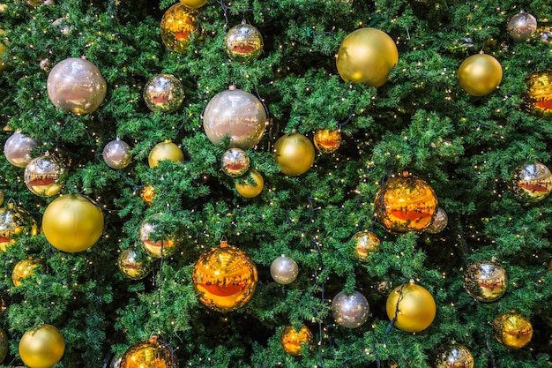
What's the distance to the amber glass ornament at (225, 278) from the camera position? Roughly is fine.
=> 150 centimetres
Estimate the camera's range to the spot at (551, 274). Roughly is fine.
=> 183 centimetres
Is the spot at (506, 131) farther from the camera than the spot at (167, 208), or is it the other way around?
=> the spot at (506, 131)
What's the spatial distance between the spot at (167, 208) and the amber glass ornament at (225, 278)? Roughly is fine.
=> 30 centimetres
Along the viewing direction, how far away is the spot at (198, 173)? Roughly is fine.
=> 163 centimetres
